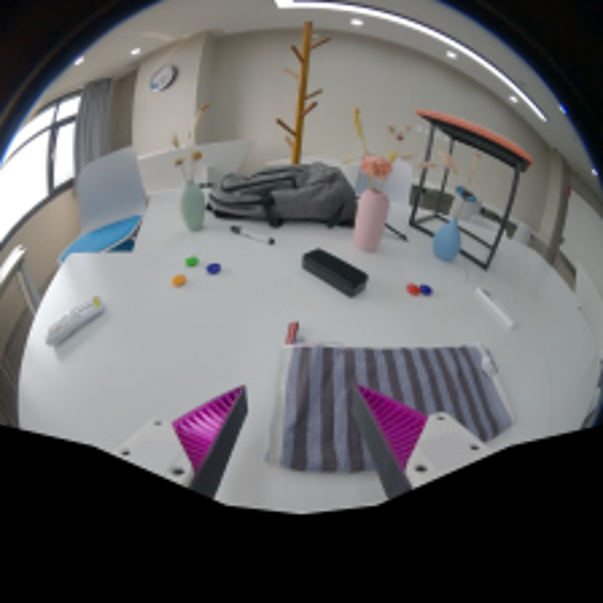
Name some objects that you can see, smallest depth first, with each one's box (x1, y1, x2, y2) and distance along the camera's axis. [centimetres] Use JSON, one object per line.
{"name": "striped fabric pouch", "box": [267, 345, 511, 474], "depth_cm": 22.6}
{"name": "white marker", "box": [476, 342, 514, 423], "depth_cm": 27.9}
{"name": "white marker", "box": [476, 288, 514, 328], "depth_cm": 45.0}
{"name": "pink vase", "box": [353, 188, 390, 253], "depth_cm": 49.5}
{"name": "green vase", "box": [180, 180, 205, 232], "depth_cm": 53.6}
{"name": "blue vase", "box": [433, 218, 460, 261], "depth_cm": 56.2}
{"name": "gray backpack", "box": [210, 162, 355, 229], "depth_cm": 60.5}

